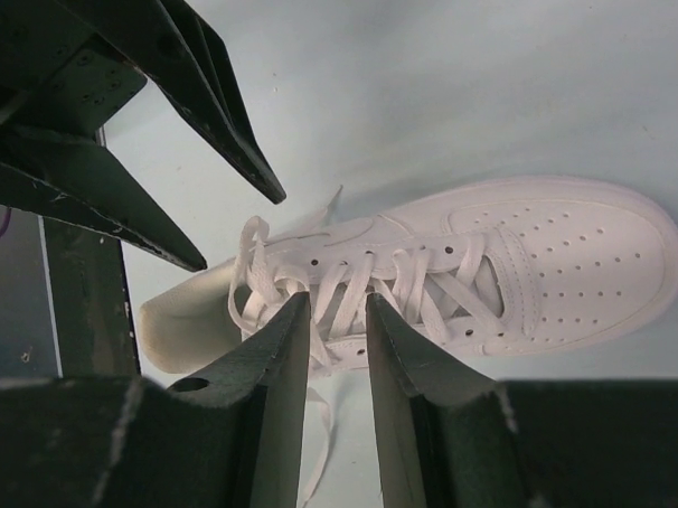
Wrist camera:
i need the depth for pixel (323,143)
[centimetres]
Approximately 32.5 centimetres.
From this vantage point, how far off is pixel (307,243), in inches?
Approximately 9.0 inches.
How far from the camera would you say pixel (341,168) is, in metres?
Approximately 0.317 metres.
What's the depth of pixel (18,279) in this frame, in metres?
Approximately 0.517 metres.
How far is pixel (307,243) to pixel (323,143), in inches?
Approximately 4.9 inches.
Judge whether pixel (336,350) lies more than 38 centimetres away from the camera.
No.
